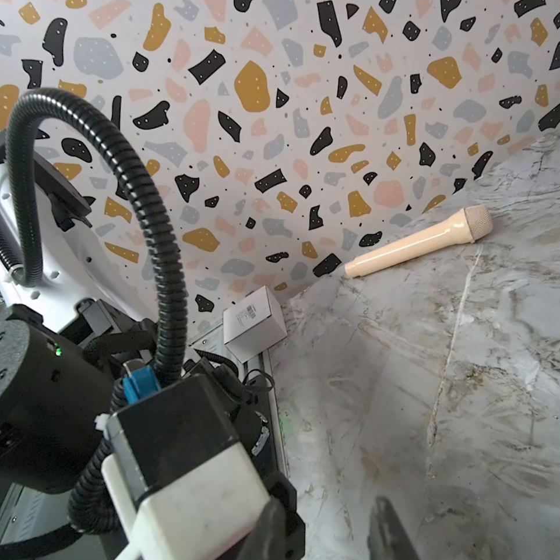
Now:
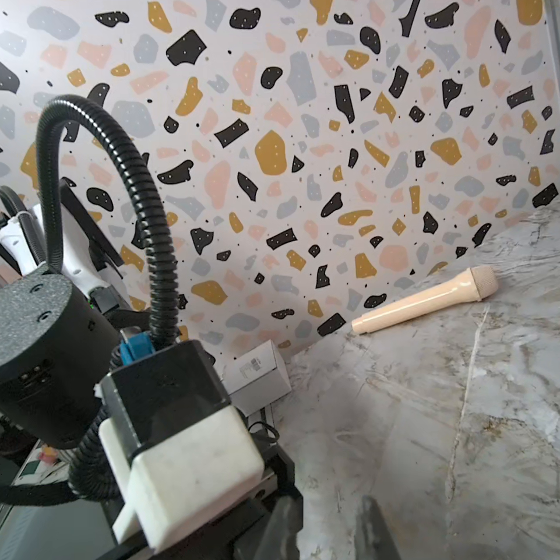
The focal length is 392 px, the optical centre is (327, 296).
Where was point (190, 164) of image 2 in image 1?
[166, 106]
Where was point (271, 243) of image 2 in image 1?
[259, 186]
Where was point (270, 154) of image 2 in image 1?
[251, 89]
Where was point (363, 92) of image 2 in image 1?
[350, 9]
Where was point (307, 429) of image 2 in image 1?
[302, 375]
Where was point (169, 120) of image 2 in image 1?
[138, 57]
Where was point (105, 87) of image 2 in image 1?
[62, 23]
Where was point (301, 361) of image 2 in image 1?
[296, 305]
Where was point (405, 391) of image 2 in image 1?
[394, 338]
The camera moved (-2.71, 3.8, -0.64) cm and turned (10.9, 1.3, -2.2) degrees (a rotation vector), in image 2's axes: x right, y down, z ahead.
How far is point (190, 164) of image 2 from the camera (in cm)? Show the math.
Match in image 1: (166, 106)
Lens distortion: small, but non-square pixels can throw off triangulation
Depth ≈ 63.9 cm
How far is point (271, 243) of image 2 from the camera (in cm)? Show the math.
Match in image 1: (259, 186)
Lens distortion: small, but non-square pixels can throw off triangulation
Depth ≈ 70.8 cm
